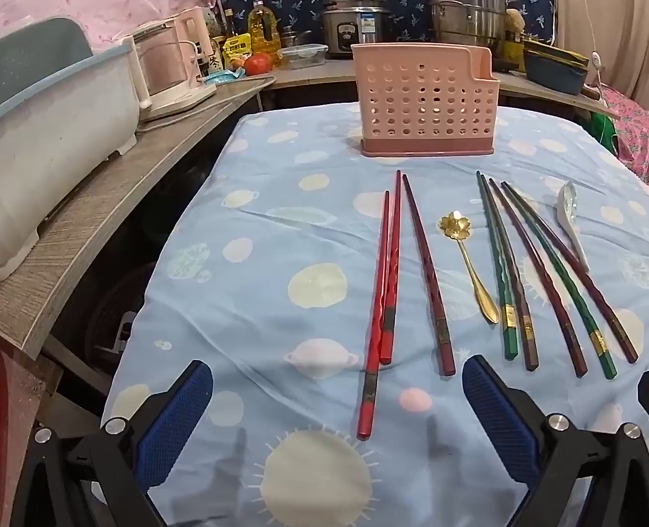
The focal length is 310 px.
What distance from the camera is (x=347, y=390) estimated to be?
0.171 m

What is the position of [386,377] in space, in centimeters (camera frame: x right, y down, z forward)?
(3.7, 6.9, 17.3)

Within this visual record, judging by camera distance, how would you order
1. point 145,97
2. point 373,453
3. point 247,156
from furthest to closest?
point 145,97 > point 247,156 > point 373,453

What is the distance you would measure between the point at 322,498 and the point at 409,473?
1.91 inches

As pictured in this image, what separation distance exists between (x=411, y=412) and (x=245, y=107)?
2.261 ft

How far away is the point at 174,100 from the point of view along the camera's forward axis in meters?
0.514

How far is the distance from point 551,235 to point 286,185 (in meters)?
0.293

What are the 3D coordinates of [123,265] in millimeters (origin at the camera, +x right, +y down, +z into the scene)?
(-475, 3, 609)

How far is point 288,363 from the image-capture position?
189mm

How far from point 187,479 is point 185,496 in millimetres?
12

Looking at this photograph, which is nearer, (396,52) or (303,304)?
(303,304)

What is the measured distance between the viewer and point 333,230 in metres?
0.277

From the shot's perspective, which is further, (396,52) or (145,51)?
(145,51)

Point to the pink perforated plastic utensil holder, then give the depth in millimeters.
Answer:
(426, 99), 314 millimeters

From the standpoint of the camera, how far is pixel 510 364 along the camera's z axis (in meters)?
0.162

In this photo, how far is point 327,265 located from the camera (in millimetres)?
247

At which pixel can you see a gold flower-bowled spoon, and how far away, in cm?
(468, 266), 22.5 cm

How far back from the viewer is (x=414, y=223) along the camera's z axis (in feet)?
0.888

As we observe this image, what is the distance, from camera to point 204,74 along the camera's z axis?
2.695 ft
